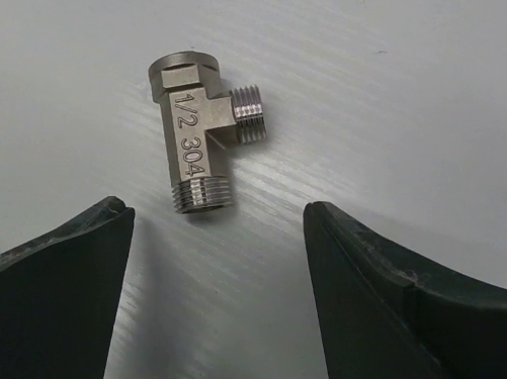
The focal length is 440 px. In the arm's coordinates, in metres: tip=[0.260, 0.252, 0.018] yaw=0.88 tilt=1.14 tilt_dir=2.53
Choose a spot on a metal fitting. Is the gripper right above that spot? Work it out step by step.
Metal fitting: at (200, 146)
Where the gripper would land: (216, 212)
Offset right in the picture ≈ -0.003 m
Offset up in the picture ≈ 0.021 m
Picture right, in the arm's axes = (cos(yaw), sin(yaw)) = (cos(0.88), sin(0.88)) = (0.637, 0.771)
Picture up, in the arm's axes = (-sin(yaw), cos(yaw)) = (-0.771, 0.637)
Move = offset right × picture right + offset up × picture up = -0.003 × (0.637, 0.771) + 0.021 × (-0.771, 0.637) = (-0.018, 0.011) m
New position = tip + move = (0.260, 0.252) + (-0.018, 0.011) = (0.242, 0.263) m
Distance to move = √((-0.018)² + 0.011²) = 0.021 m
Lined up (within 0.02 m)? 0.021 ≥ 0.02, so no
